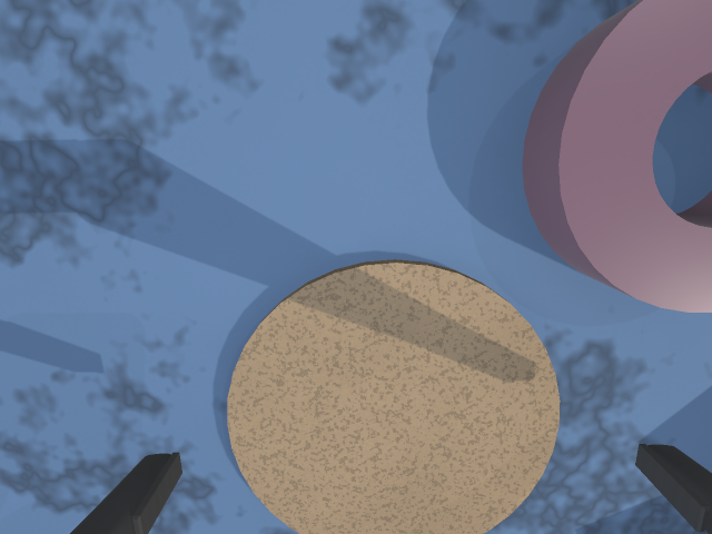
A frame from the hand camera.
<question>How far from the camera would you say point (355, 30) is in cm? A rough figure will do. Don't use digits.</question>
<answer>Nine centimetres.</answer>
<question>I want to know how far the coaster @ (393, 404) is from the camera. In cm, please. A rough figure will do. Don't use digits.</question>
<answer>Eleven centimetres.</answer>
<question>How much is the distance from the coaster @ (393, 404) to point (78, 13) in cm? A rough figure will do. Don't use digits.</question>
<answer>Twelve centimetres.</answer>
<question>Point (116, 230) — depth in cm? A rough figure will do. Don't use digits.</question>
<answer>Eleven centimetres.</answer>
